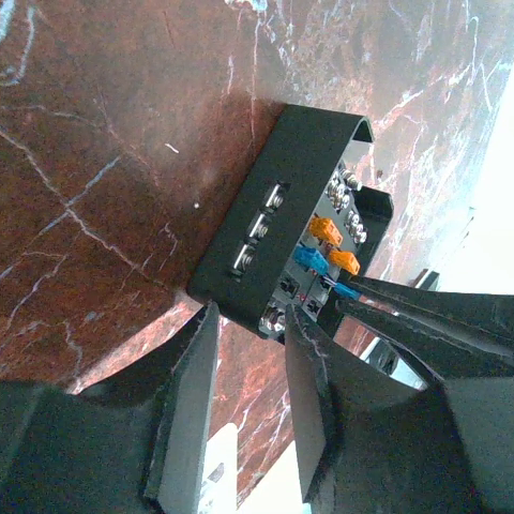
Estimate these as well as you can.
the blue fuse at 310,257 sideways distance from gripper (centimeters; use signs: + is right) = +2.8
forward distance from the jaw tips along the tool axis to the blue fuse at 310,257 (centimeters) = 1.9
